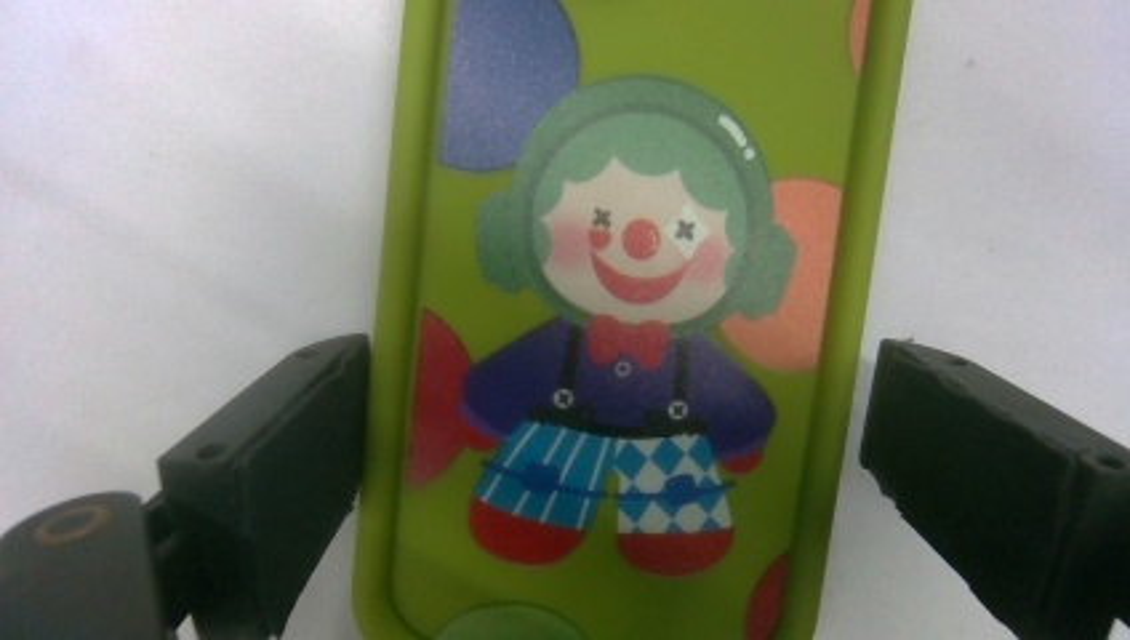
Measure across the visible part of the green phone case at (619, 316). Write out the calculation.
Actual span ~ 7.3 cm
Edge pixels: (379, 296), (859, 337)
Span in pixels = sqrt((859 - 379)**2 + (337 - 296)**2) = 482 px
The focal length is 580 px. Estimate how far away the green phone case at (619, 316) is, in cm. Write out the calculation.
Depth = focal length * actual span / span in pixels = 580 * 7.3 / 482 = 8.8 cm
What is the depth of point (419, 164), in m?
0.090
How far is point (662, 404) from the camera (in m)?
0.094
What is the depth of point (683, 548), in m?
0.096
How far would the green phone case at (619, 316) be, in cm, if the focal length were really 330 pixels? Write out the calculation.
Depth = focal length * actual span / span in pixels = 330 * 7.3 / 482 = 5.0 cm
